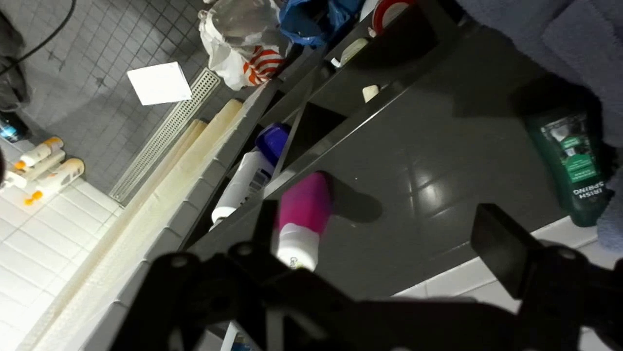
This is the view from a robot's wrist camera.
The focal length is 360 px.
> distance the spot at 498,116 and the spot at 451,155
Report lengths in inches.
2.0 inches
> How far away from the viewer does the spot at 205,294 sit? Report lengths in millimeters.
107 millimeters
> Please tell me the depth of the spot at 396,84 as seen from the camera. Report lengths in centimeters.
32.0 centimeters
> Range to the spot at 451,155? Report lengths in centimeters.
33.1 centimeters
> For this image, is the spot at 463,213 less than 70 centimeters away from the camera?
Yep
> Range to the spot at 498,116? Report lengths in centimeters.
30.4 centimeters
